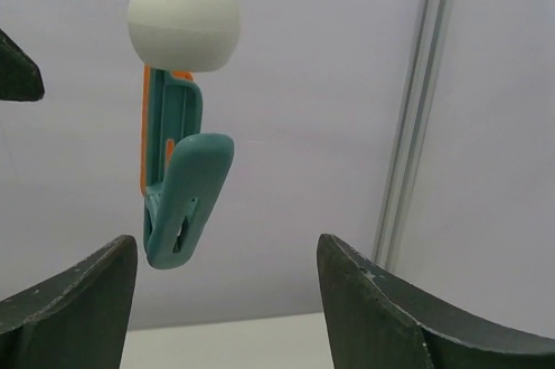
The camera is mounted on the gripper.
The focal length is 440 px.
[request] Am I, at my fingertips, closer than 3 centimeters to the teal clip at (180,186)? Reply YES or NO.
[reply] NO.
